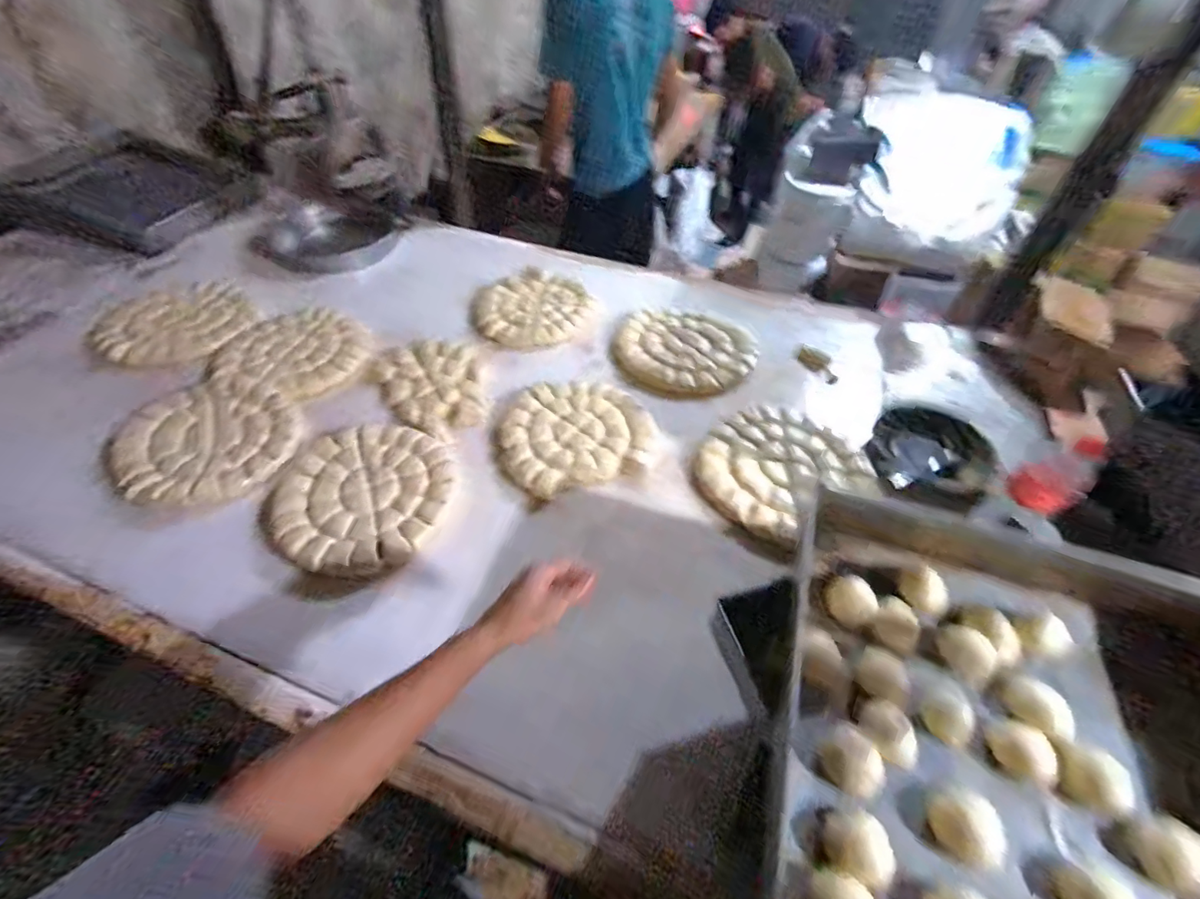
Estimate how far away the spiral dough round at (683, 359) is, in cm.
108.6
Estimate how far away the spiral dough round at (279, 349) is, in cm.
102.2
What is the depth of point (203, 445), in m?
0.834
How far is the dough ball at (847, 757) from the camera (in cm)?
43.8
